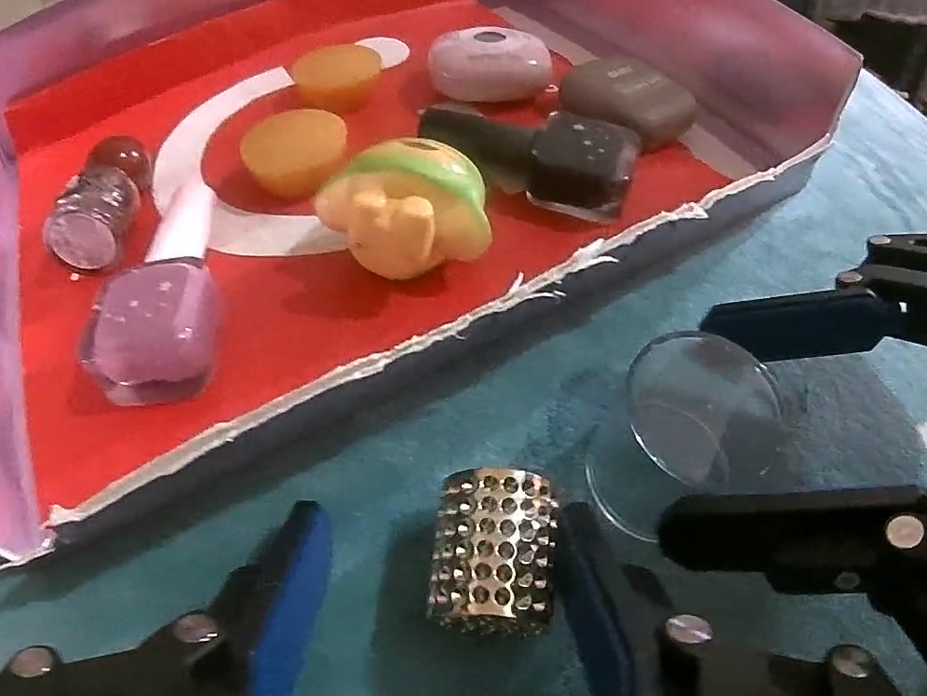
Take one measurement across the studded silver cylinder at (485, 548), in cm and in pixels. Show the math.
Physical size: about 2.3 cm
Edges: (434, 546), (553, 552)
Apparent size = sqrt((553 - 434)^2 + (552 - 546)^2) = 119 px
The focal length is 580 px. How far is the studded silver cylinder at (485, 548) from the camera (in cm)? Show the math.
Depth = focal length * physical size / apparent size = 580 * 2.3 / 119 = 11.2 cm
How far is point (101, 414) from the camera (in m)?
0.14
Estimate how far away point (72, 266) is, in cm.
16.9
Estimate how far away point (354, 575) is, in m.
0.12
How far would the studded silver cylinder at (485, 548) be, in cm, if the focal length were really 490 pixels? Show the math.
Depth = focal length * physical size / apparent size = 490 * 2.3 / 119 = 9.5 cm
